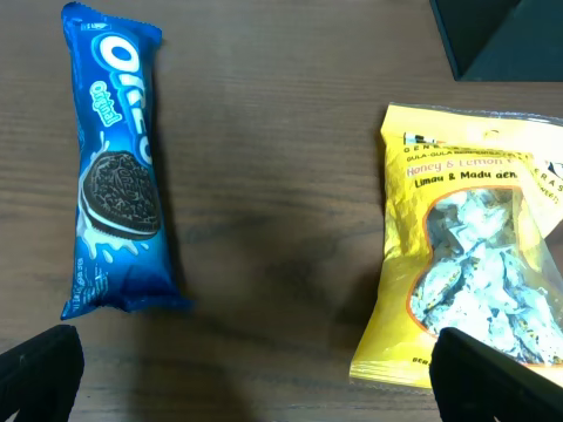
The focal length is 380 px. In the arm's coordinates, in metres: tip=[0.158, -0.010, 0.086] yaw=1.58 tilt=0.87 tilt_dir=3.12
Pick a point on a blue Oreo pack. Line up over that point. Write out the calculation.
Blue Oreo pack: at (122, 259)
Where the gripper would land: (241, 361)
Offset right in the image ≈ -0.053 m
Offset up in the image ≈ 0.038 m
Image right, in the arm's axes = (cos(yaw), sin(yaw)) = (cos(1.58), sin(1.58)) = (-0.009, 1.000)
Image up, in the arm's axes = (-sin(yaw), cos(yaw)) = (-1.000, -0.009)
Move = offset right · image right + offset up · image up = -0.053 · (-0.009, 1.000) + 0.038 · (-1.000, -0.009) = (-0.038, -0.053) m
New position = tip + move = (0.158, -0.010) + (-0.038, -0.053) = (0.120, -0.063) m
Length of the move = √((-0.038)² + (-0.053)²) = 0.065 m
Lined up before the move (within 0.02 m)? 0.065 ≥ 0.02, so no
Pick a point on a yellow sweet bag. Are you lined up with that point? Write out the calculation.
Yellow sweet bag: at (492, 171)
Where the gripper would land: (241, 361)
Offset right in the image ≈ 0.116 m
Offset up in the image ≈ 0.084 m
Image right, in the arm's axes = (cos(yaw), sin(yaw)) = (cos(1.58), sin(1.58)) = (-0.009, 1.000)
Image up, in the arm's axes = (-sin(yaw), cos(yaw)) = (-1.000, -0.009)
Move = offset right · image right + offset up · image up = 0.116 · (-0.009, 1.000) + 0.084 · (-1.000, -0.009) = (-0.085, 0.115) m
New position = tip + move = (0.158, -0.010) + (-0.085, 0.115) = (0.073, 0.105) m
Length of the move = √((-0.085)² + 0.115²) = 0.143 m
Lined up (within 0.02 m)? 0.143 ≥ 0.02, so no
